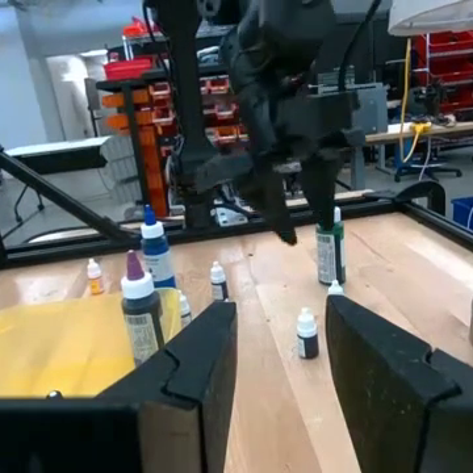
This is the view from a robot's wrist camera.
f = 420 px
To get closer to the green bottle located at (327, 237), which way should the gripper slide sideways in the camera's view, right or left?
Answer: Right.
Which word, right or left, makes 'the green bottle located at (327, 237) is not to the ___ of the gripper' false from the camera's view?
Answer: Right.
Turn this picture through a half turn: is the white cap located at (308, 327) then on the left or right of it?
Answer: Left.
